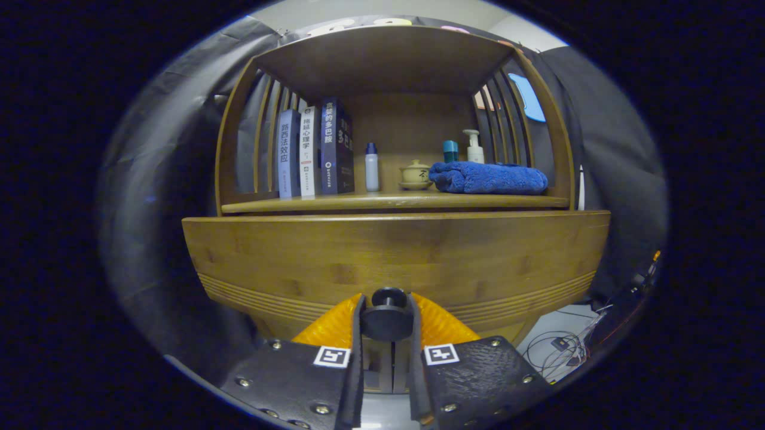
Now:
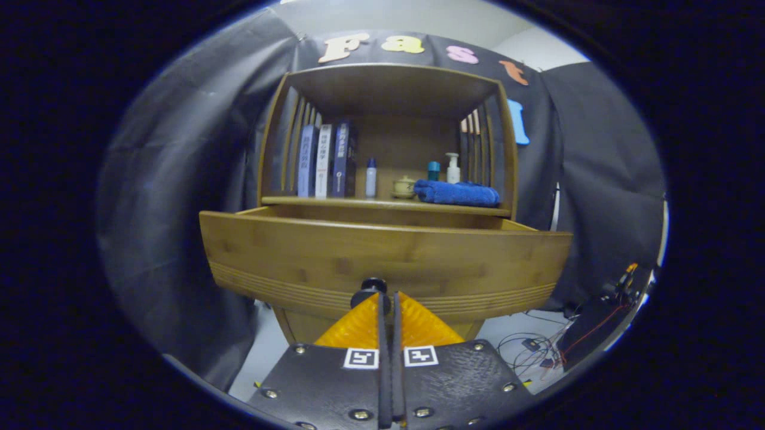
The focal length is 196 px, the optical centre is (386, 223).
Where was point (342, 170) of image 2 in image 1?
[331, 159]
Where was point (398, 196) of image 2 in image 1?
[408, 188]
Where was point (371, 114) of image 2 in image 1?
[365, 94]
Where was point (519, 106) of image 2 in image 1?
[529, 83]
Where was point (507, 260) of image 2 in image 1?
moved
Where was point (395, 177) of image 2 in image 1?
[403, 163]
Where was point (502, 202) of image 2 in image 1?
[553, 188]
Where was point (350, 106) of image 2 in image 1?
[338, 86]
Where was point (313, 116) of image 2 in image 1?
[294, 103]
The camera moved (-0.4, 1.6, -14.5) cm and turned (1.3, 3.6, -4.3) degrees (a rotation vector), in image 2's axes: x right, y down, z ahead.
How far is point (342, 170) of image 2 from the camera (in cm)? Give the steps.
Match in image 1: (331, 159)
Lens distortion: too large to triangulate
Depth by eye ≈ 52.5 cm
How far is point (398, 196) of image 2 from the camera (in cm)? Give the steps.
Match in image 1: (408, 188)
Lens distortion: small
Corrected for the turn = (408, 188) rotated by (-1.3, -3.6, 4.3) degrees = (398, 194)
Shift in y = 194 - 196 = -2 px, too small to triangulate
Depth by eye ≈ 60.5 cm
